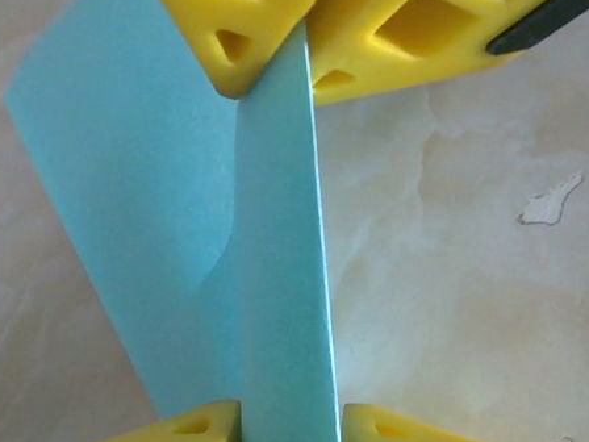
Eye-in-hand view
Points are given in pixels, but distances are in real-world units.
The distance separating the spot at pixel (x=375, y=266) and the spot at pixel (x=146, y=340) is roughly 5 centimetres.
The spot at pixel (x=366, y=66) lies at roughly 7 centimetres from the camera.
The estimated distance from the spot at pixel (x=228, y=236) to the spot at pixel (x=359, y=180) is 3 centimetres.
